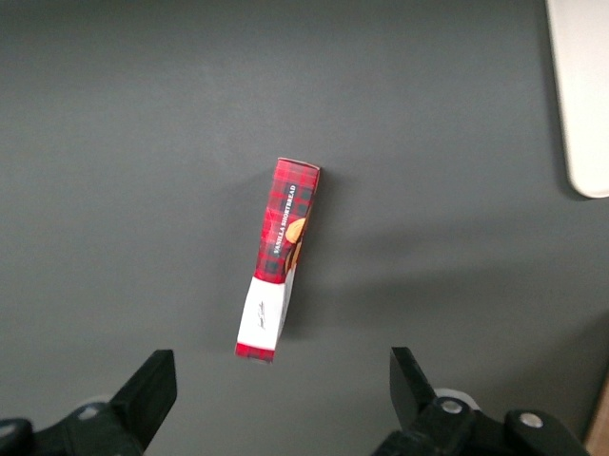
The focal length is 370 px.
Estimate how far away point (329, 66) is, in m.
0.426
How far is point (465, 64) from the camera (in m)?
0.422
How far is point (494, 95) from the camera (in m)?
0.426
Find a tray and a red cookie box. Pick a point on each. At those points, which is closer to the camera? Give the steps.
Tray: pixel (582, 95), depth ≈ 42.0 cm
Red cookie box: pixel (278, 257), depth ≈ 34.9 cm
Depths: 34.9 < 42.0
Closer: red cookie box
